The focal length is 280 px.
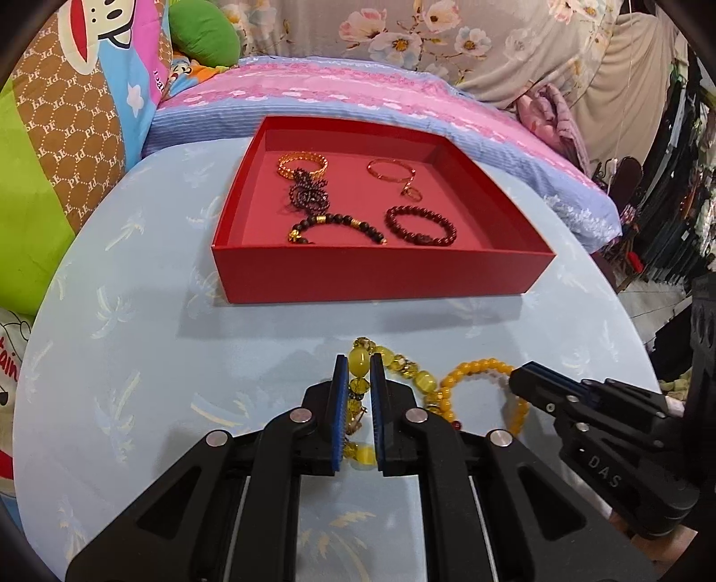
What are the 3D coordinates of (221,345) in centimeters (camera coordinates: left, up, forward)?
(7.9, -3.2, 14.4)

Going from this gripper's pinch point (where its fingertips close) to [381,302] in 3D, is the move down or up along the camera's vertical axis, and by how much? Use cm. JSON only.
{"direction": "up", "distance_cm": 2.7}

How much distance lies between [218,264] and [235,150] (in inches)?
9.88

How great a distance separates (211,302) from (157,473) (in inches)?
4.38

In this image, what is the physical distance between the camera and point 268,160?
282 mm

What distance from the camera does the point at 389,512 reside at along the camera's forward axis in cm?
10.3

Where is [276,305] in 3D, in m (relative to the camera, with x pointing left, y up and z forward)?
(0.051, -0.009, 0.167)

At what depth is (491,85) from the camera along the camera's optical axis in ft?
2.877

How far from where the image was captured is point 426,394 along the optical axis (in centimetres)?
14.6

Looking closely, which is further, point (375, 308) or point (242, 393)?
point (375, 308)

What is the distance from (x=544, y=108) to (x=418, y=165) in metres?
1.008

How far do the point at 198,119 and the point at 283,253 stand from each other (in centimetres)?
38.5

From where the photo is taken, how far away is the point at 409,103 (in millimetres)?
501

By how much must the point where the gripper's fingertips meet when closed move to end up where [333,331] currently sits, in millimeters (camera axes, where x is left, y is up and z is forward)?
(14, 10, 33)

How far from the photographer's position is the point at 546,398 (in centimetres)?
11.9

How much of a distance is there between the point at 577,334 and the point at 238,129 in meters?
0.519

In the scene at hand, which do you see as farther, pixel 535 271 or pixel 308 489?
pixel 535 271

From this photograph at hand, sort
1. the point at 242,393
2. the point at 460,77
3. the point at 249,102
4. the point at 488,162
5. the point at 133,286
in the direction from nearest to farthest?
1. the point at 242,393
2. the point at 133,286
3. the point at 249,102
4. the point at 488,162
5. the point at 460,77

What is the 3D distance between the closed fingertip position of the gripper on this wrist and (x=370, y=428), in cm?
3.8

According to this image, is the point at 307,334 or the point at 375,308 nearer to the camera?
the point at 307,334

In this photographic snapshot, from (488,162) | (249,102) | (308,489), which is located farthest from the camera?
(488,162)

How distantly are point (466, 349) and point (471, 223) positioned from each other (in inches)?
6.15

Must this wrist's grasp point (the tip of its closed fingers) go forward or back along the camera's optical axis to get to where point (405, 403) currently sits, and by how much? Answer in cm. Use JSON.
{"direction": "back", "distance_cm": 4.5}

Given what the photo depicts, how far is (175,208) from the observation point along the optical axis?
0.689 feet

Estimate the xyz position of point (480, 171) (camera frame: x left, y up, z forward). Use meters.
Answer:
(-0.134, 0.131, 0.261)

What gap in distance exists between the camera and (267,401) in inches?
5.12

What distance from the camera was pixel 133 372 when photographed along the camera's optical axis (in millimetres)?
118
